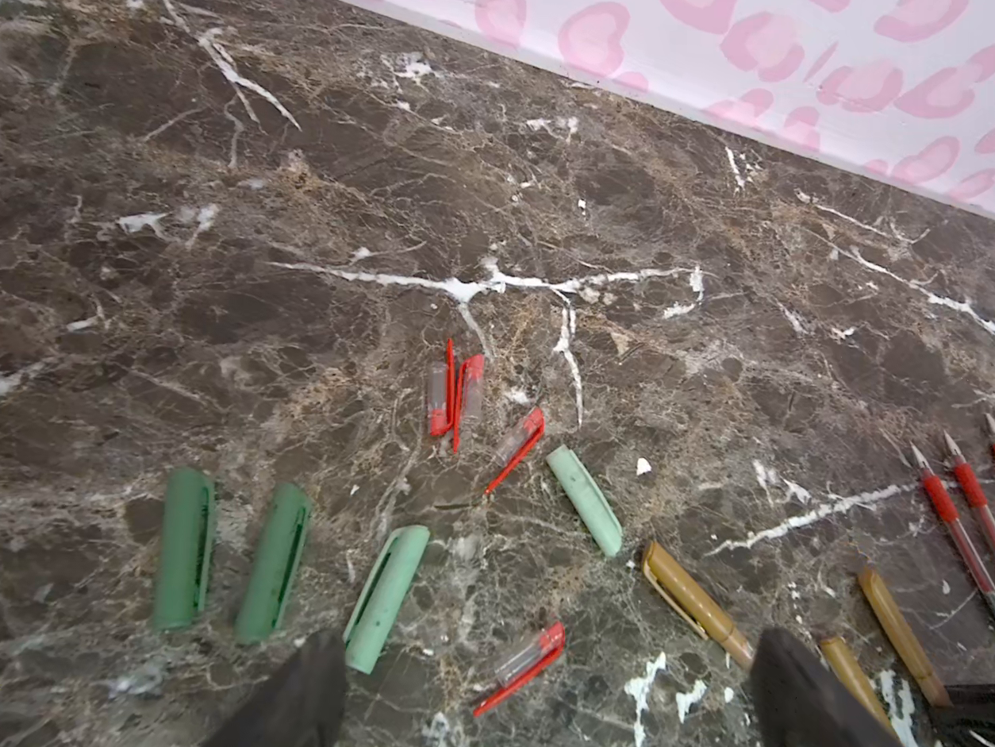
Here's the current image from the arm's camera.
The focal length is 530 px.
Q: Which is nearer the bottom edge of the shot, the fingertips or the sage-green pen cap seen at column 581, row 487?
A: The fingertips
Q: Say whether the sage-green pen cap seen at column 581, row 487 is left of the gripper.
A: No
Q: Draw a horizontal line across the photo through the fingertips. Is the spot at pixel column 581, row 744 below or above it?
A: Below
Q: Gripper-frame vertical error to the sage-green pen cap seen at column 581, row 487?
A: Down: 9.8 cm
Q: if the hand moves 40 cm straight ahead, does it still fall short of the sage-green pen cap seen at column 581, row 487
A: No
